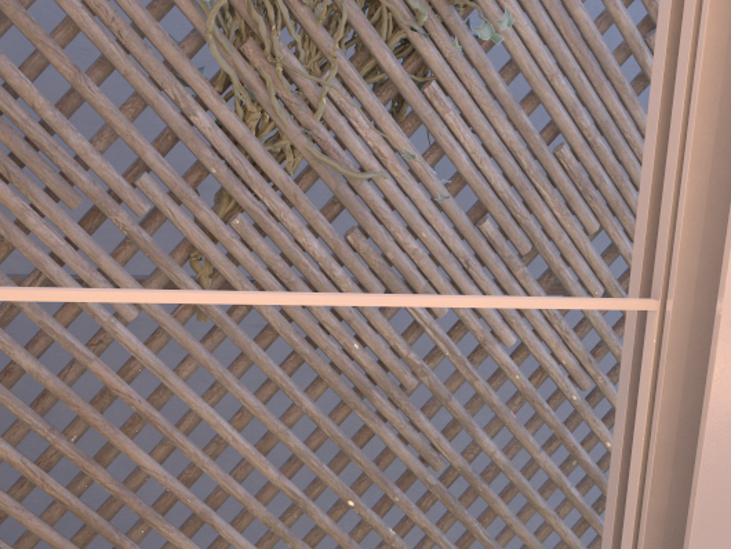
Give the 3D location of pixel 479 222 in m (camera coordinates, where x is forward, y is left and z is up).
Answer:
(2.61, -0.25, 0.11)

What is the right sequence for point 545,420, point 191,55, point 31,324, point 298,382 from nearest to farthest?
1. point 191,55
2. point 545,420
3. point 31,324
4. point 298,382

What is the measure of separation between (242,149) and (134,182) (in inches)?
8.7

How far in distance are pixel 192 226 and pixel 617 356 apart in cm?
105

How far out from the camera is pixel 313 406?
98.3 inches

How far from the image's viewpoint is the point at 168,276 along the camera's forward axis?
2.36 metres

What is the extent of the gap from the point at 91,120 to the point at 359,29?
1.47 meters

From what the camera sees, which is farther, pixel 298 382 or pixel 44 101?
pixel 298 382

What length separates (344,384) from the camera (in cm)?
252

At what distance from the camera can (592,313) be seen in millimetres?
2729

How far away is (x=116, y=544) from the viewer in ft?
7.75

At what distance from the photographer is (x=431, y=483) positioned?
2.62m

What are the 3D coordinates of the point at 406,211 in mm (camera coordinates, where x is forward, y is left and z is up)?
(2527, -88, 120)

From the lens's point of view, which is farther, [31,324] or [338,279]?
[31,324]

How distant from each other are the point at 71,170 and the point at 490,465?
113cm

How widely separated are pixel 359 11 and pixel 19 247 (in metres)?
0.78

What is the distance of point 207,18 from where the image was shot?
235 cm

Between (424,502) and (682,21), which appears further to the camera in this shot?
(424,502)

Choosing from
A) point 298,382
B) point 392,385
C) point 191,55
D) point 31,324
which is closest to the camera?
point 191,55

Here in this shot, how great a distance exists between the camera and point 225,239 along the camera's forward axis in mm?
2390

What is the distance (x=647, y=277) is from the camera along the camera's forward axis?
105 centimetres

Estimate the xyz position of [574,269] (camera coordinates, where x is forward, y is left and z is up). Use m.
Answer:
(2.71, -0.48, 0.01)

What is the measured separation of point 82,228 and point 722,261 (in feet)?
5.02
